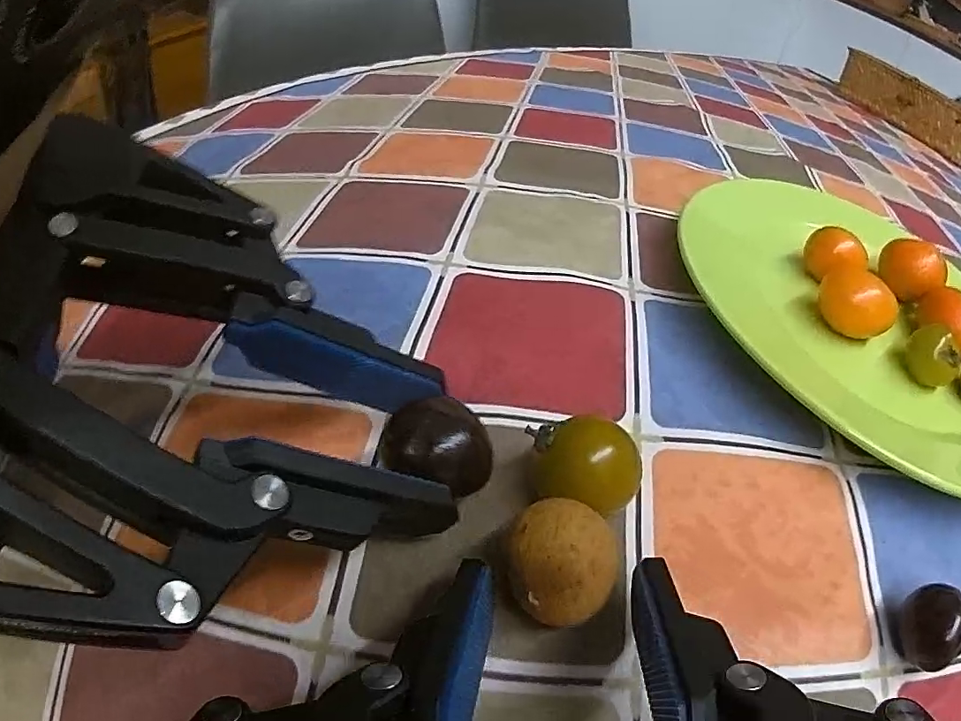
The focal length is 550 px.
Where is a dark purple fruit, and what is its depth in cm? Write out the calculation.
Location: (433, 437)
Edges: (388, 420), (492, 463)
Size in the image = sqrt((492 - 388)^2 + (463 - 420)^2) = 113 px
Actual size: about 2.8 cm
Distance from the camera = focal length * actual size / size in the image = 550 * 2.8 / 113 = 13.6 cm
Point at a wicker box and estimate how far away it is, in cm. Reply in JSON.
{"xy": [870, 83], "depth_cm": 66.6}
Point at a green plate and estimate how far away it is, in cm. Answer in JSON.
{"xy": [742, 234], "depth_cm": 24.5}
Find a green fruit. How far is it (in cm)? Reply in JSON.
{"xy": [934, 358], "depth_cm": 19.4}
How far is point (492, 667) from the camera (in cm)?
11.8
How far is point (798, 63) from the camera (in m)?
1.527
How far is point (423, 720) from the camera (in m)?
0.072
